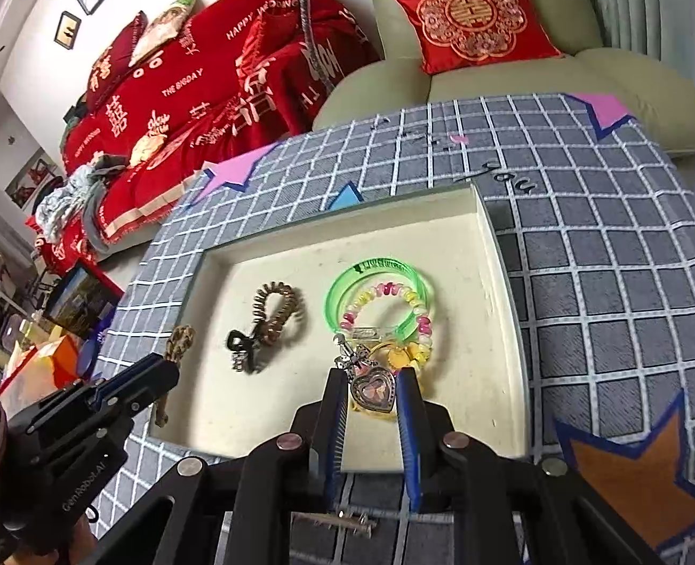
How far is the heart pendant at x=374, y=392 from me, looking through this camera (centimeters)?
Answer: 12.9 cm
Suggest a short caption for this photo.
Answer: Gripper reaching for jewellery in a tray
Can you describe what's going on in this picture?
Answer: A black gripper is held over a shallow white tray of bracelets and other small accessories on a table, with a sofa draped in red fabric in the background.
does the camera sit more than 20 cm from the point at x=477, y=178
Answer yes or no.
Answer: yes
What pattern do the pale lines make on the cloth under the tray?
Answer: The pale lines cross to make a grid of squares.
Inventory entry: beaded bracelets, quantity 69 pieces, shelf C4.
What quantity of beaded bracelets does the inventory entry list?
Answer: The entry lists 69 pieces.
